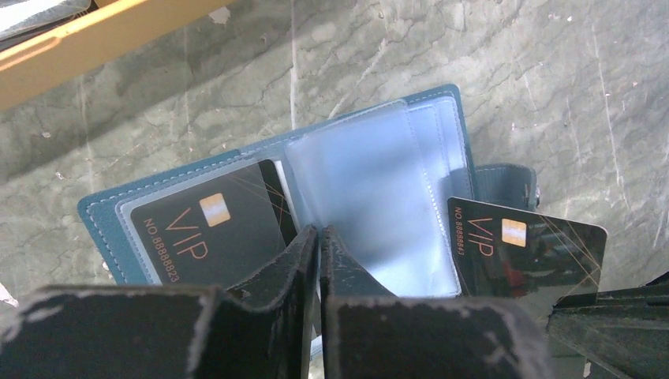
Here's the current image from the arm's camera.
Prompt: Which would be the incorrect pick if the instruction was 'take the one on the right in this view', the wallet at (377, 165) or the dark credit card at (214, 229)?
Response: the dark credit card

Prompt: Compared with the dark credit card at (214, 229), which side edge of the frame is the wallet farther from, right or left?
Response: left

